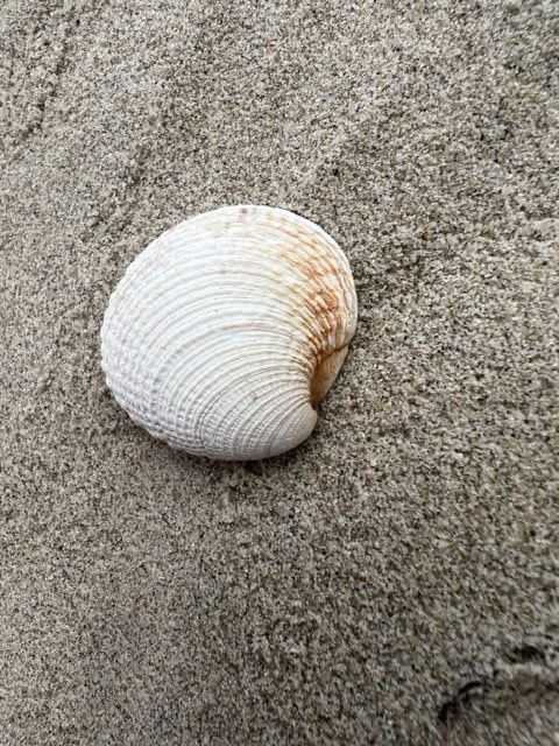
The seashell at (230, 331) is approximately 4.4 centimetres in width.
